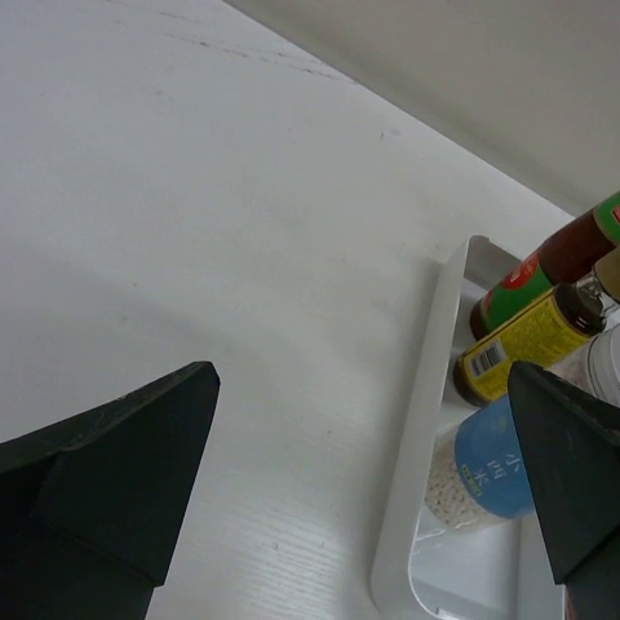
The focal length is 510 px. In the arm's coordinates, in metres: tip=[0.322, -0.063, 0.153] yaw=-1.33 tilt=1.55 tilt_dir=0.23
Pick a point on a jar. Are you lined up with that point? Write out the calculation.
Jar: at (477, 483)
Going straight down, the gripper lands at: (235, 508)
Error right in the picture ≈ 0.108 m
Error up in the picture ≈ 0.012 m
Picture right, in the arm's axes = (cos(yaw), sin(yaw)) = (cos(-1.33), sin(-1.33)) = (0.238, -0.971)
Picture up, in the arm's axes = (-sin(yaw), cos(yaw)) = (0.971, 0.238)
Move = error right × picture right + error up × picture up = 0.108 × (0.238, -0.971) + 0.012 × (0.971, 0.238) = (0.037, -0.102) m
Goal = tip + move = (0.322, -0.063) + (0.037, -0.102) = (0.359, -0.165) m
Distance to move = √(0.037² + (-0.102)²) = 0.109 m
Lined up (within 0.02 m)? 0.109 ≥ 0.02, so no
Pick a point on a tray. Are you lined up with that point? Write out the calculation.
Tray: at (491, 574)
Going straight down, the gripper lands at: (235, 508)
Error right in the picture ≈ 0.151 m
Error up in the picture ≈ -0.018 m
Picture right, in the arm's axes = (cos(yaw), sin(yaw)) = (cos(-1.33), sin(-1.33)) = (0.238, -0.971)
Picture up, in the arm's axes = (-sin(yaw), cos(yaw)) = (0.971, 0.238)
Move = error right × picture right + error up × picture up = 0.151 × (0.238, -0.971) + (-0.018) × (0.971, 0.238) = (0.018, -0.151) m
Goal = tip + move = (0.322, -0.063) + (0.018, -0.151) = (0.340, -0.214) m
Distance to move = √(0.018² + (-0.151)²) = 0.152 m
Lined up (within 0.02 m)? 0.152 ≥ 0.02, so no
